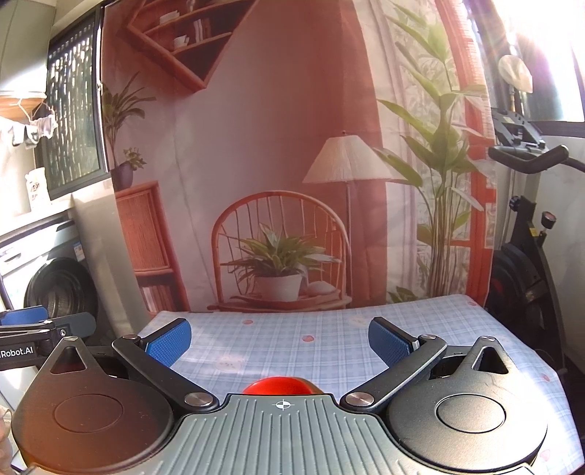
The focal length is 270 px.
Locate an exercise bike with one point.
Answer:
(527, 238)

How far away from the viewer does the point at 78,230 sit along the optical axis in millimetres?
1283

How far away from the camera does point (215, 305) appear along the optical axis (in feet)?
2.954

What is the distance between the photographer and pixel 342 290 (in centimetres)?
83.4

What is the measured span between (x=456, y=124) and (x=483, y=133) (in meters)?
0.103

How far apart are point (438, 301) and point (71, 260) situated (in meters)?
1.659

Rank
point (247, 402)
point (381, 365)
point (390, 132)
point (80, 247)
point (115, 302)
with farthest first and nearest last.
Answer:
point (115, 302) → point (80, 247) → point (390, 132) → point (381, 365) → point (247, 402)

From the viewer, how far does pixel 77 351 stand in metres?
0.068

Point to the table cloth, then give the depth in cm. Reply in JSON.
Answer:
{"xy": [329, 336], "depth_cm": 61.3}

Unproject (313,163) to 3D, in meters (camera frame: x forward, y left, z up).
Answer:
(0.700, -0.089, 0.245)

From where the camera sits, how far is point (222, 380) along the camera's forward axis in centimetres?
51.4

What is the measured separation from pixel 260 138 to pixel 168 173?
0.303 metres

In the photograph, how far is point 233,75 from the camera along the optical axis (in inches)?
24.99

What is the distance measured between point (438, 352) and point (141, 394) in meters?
0.088

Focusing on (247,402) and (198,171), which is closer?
(247,402)

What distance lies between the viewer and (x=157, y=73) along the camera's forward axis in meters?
0.647

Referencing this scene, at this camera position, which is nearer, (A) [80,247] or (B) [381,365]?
(B) [381,365]

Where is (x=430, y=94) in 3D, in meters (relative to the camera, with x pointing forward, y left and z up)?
(0.581, -0.420, 0.451)

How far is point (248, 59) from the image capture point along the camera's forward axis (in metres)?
0.612
